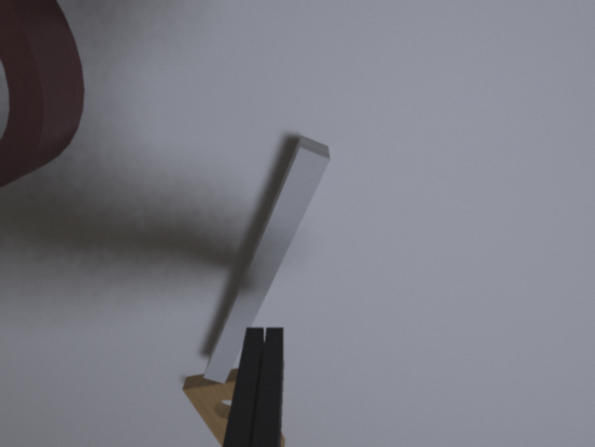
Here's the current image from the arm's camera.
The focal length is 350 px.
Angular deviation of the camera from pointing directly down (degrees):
29
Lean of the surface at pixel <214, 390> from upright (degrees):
89
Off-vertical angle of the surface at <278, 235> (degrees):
90
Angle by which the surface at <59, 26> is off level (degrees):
90
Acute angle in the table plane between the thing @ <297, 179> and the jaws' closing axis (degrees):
68
